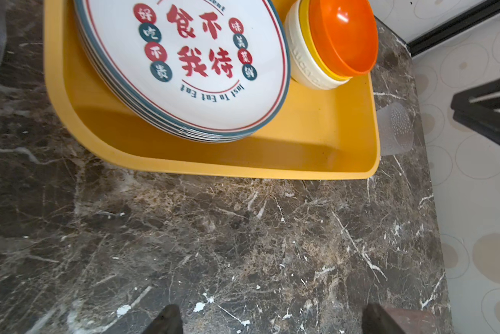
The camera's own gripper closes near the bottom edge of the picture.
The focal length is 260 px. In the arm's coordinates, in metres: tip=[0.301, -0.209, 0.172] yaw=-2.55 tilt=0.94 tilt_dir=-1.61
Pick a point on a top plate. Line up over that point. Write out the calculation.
Top plate: pixel (181, 27)
Where the gripper would land: (147, 278)
Offset right in the image ≈ 0.000 m
Offset up in the image ≈ 0.212 m
Image right, in the arm's axes = (cos(yaw), sin(yaw)) = (cos(-2.55), sin(-2.55)) = (-0.830, -0.558)
Image up, in the arm's axes = (-sin(yaw), cos(yaw)) = (0.558, -0.830)
Move = offset right × image right + offset up × image up = 0.000 × (-0.830, -0.558) + 0.212 × (0.558, -0.830) = (0.118, -0.176) m
Goal = tip + move = (0.301, -0.209) + (0.118, -0.176) = (0.419, -0.385) m
Length of the move = √(0.118² + (-0.176)²) = 0.212 m
Lined up before moving (within 0.02 m)? 0.212 ≥ 0.02, so no
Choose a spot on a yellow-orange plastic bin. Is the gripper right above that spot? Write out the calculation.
Yellow-orange plastic bin: pixel (319, 141)
Where the gripper would land: (147, 278)
Offset right in the image ≈ 0.221 m
Offset up in the image ≈ 0.162 m
Image right, in the arm's axes = (cos(yaw), sin(yaw)) = (cos(-2.55), sin(-2.55)) = (-0.830, -0.558)
Image up, in the arm's axes = (-sin(yaw), cos(yaw)) = (0.558, -0.830)
Move = offset right × image right + offset up × image up = 0.221 × (-0.830, -0.558) + 0.162 × (0.558, -0.830) = (-0.093, -0.258) m
Goal = tip + move = (0.301, -0.209) + (-0.093, -0.258) = (0.208, -0.467) m
Length of the move = √((-0.093)² + (-0.258)²) = 0.274 m
Lined up (within 0.02 m)? 0.274 ≥ 0.02, so no
